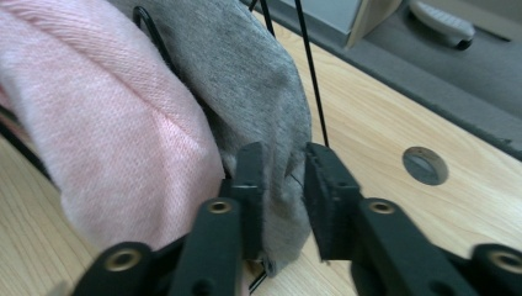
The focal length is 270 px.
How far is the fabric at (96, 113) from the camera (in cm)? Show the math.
Actual size ≈ 4.9 cm
Opposite edges: (38, 148), (169, 71)
Size in pixels = √((169 − 38)² + (148 − 71)²) = 152 px
Distance from the camera = focal length × actual size ÷ size in pixels = 270 × 4.9 ÷ 152 = 8.7 cm
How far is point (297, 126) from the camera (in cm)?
11.4
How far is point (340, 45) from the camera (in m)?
1.40
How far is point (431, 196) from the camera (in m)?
0.27
